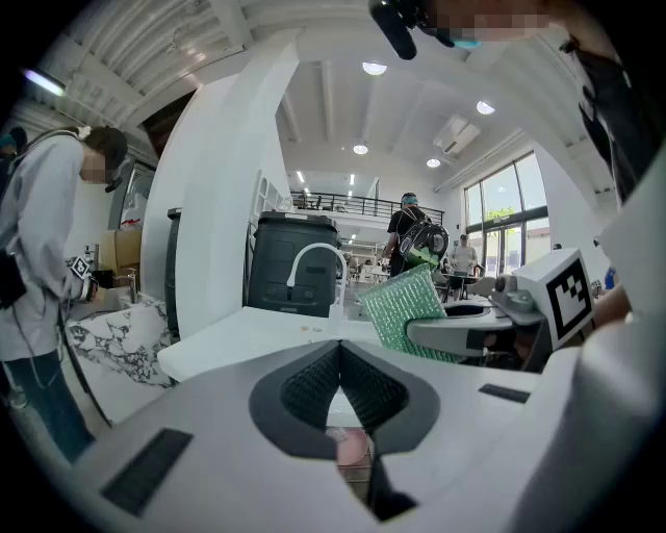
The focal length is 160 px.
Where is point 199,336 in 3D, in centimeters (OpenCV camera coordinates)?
(-46.5, 24.9, 39.8)

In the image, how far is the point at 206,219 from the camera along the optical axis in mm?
480

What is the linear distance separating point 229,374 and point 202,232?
0.65 meters

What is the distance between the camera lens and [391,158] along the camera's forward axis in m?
5.35

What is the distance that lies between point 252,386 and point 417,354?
156 millimetres

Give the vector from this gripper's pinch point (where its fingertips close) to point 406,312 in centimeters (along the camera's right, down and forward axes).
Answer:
(6.3, -0.2, 3.9)

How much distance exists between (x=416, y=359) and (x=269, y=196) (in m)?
2.72

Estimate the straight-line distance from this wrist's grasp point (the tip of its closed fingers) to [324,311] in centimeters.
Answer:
89.8

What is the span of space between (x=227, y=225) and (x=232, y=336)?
1.433ft

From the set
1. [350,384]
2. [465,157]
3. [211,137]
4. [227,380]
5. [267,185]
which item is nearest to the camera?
[227,380]

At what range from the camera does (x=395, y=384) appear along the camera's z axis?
0.06 m

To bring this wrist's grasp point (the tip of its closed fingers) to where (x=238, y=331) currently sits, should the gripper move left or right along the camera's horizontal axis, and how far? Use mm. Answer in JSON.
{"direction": "left", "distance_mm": 374}

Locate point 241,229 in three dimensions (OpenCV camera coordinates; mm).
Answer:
(-460, -163, 681)

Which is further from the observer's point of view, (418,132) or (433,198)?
(433,198)

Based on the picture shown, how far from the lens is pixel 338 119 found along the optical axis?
13.317ft

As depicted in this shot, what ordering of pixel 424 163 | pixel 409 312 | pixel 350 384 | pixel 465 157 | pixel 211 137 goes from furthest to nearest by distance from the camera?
1. pixel 424 163
2. pixel 465 157
3. pixel 211 137
4. pixel 409 312
5. pixel 350 384

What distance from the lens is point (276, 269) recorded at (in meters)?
0.92

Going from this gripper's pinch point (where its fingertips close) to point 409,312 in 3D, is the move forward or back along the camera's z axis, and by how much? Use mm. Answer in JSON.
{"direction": "forward", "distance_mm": 39}

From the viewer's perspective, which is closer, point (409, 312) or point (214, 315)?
point (409, 312)

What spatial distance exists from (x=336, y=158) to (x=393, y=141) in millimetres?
2191

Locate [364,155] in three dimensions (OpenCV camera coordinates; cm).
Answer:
(105.8, -413.3, 526.7)

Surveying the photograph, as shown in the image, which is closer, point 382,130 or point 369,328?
point 369,328

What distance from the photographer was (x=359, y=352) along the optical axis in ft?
0.28

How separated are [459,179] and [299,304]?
268.88 inches

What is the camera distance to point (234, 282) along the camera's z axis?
654 millimetres

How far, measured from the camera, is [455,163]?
169.92 inches

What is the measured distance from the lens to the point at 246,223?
70.8 centimetres
